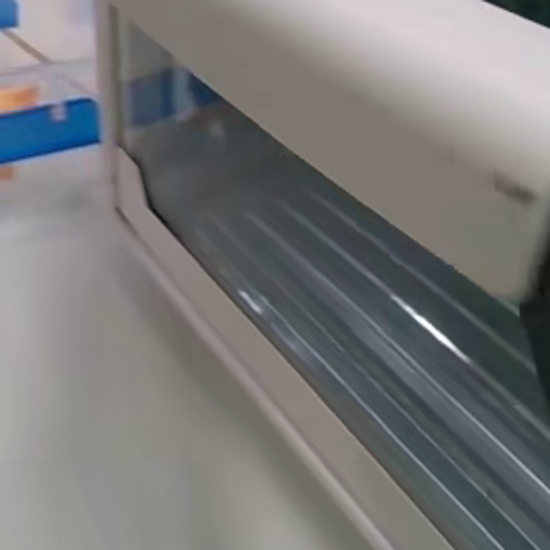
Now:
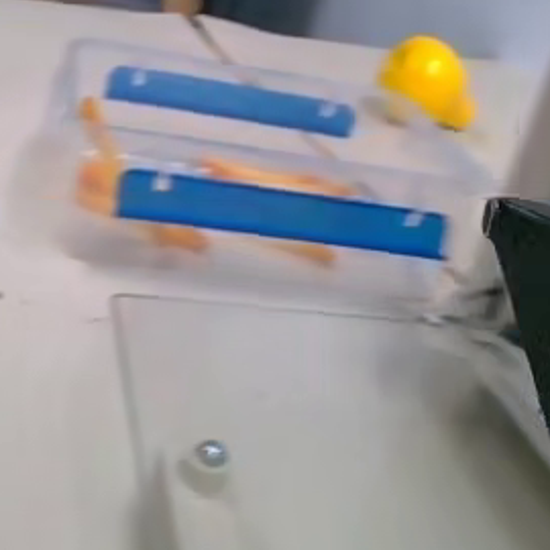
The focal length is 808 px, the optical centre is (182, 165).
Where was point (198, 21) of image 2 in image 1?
out of view
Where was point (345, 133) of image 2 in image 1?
[15, 22]
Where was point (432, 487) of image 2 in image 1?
[103, 397]
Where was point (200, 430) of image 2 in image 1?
out of view
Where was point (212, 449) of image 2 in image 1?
out of view
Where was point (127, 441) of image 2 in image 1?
out of view
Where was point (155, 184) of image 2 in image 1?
out of view
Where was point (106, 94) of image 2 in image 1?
out of view
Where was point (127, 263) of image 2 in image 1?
out of view
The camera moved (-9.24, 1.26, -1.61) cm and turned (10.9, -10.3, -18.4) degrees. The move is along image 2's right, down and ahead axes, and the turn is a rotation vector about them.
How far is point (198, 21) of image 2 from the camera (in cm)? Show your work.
In image 1: out of view, so can't triangulate
Depth by eye ~ 76.6 cm
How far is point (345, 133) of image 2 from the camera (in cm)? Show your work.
In image 1: (15, 22)
Lens distortion: small
Corrected for the turn = (15, 22) rotated by (-10.9, 10.3, 18.4) degrees = (190, 155)
Shift in x = 190 - 345 = -155 px
Pixels from centre = 190 - 182 = 8 px
Depth = (focal length * move right - pixels from centre * move ahead) / shift = (808 * (-9.24) - 8 * (-1.61)) / (-155) = (-7465.92 - (-12.88)) / (-155) = -7453.04 / (-155) = 48.1 cm
